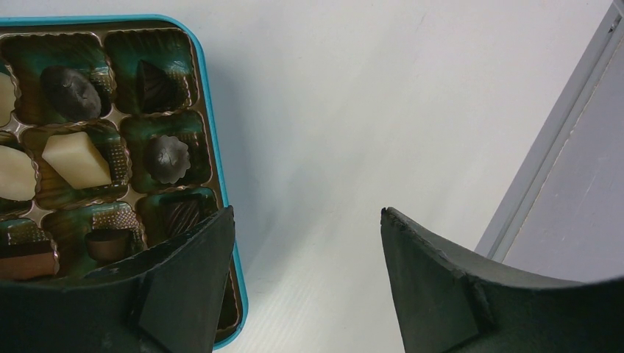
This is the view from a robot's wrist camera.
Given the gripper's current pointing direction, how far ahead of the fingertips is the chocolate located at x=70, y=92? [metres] 0.060 metres more.
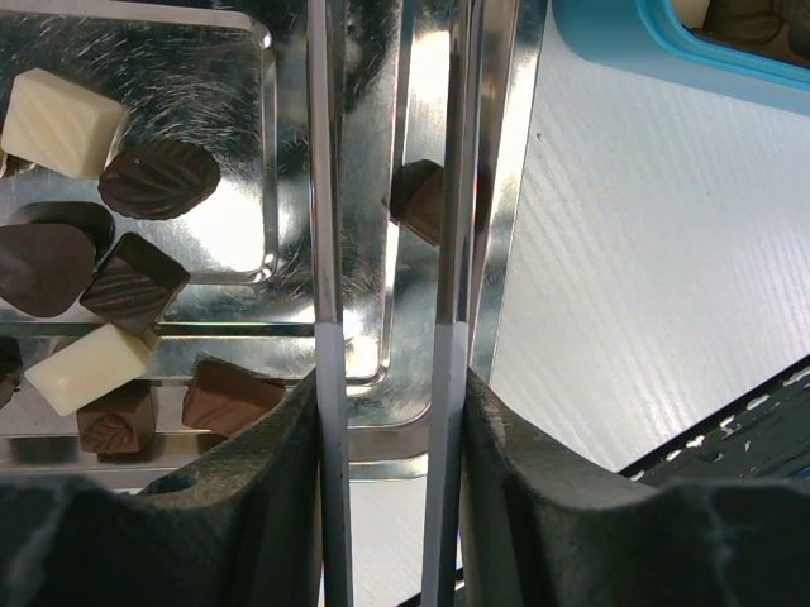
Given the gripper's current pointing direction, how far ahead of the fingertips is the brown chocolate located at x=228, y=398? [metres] 0.022 metres more.
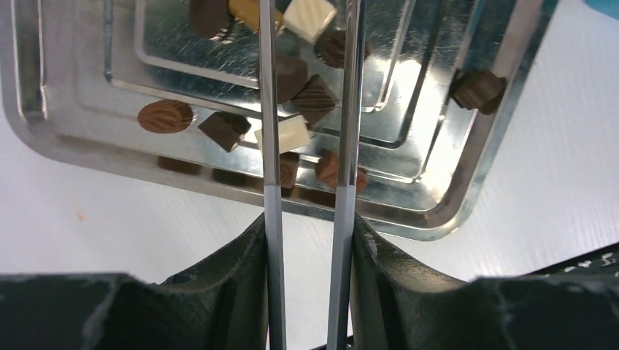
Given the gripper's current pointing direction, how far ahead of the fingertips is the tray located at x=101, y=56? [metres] 0.126 metres more.
